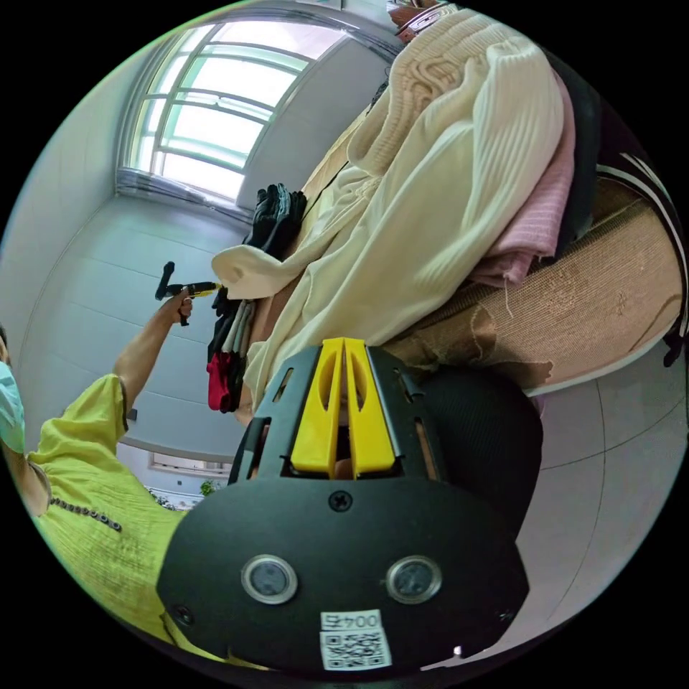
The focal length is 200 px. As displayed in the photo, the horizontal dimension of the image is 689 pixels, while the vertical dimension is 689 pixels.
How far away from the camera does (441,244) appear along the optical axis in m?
0.175

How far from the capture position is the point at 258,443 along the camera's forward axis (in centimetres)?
6.6

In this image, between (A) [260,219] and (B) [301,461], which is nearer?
(B) [301,461]

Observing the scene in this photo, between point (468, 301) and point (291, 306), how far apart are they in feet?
1.269

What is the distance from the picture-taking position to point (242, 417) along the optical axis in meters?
1.073

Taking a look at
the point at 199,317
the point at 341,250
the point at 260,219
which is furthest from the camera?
the point at 199,317

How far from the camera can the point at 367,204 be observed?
319mm

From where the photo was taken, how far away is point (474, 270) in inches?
6.25

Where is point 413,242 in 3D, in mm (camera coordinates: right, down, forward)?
(72, -121, 196)

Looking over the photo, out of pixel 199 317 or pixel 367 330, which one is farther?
pixel 199 317

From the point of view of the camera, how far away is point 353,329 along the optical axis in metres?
0.286

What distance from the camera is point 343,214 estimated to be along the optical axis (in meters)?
0.361

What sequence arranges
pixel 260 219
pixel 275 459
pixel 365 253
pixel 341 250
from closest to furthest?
pixel 275 459, pixel 365 253, pixel 341 250, pixel 260 219

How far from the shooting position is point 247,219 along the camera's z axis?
2347 millimetres

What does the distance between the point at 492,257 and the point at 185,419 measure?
241.1 cm

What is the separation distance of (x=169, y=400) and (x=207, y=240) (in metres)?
2.123

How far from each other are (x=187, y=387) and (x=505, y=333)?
7.875ft

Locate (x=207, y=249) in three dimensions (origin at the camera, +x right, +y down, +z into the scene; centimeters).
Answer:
(-187.9, -138.9, 214.0)

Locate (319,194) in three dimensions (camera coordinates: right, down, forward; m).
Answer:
(-0.136, -0.770, 0.811)

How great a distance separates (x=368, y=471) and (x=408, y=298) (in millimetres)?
199

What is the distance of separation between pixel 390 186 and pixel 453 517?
34.7 cm

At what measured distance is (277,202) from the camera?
0.922 m

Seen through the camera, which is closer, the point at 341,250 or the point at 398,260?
the point at 398,260
